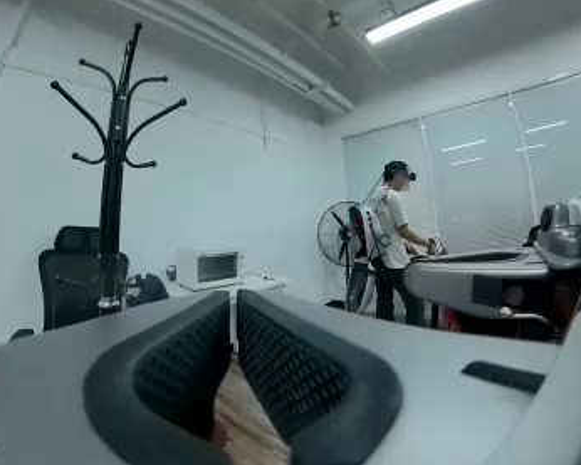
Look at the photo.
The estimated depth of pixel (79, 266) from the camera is 4.0 feet.
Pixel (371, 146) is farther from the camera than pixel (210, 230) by 4.2 feet.
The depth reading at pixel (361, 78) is 11.3 feet.
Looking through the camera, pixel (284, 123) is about 10.0 feet away.
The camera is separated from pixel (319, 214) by 11.9 feet.
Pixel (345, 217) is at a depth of 11.2 feet.
